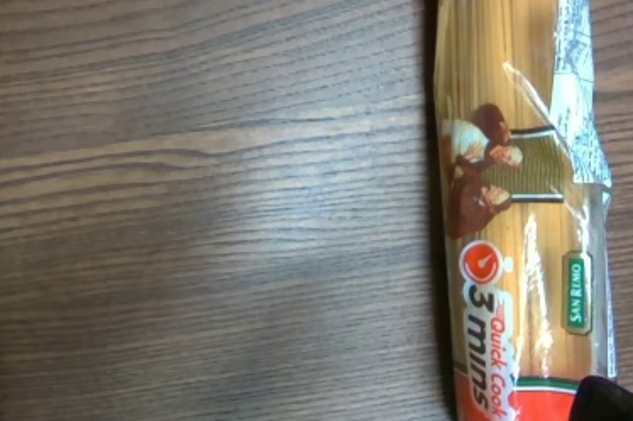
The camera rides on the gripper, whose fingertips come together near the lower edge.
Lining my fingers up with the pasta packet at (527, 176) takes a sideways move of 10.5 cm to the right.
Along the camera's viewing axis, the pasta packet at (527, 176) is 22.4 cm out.
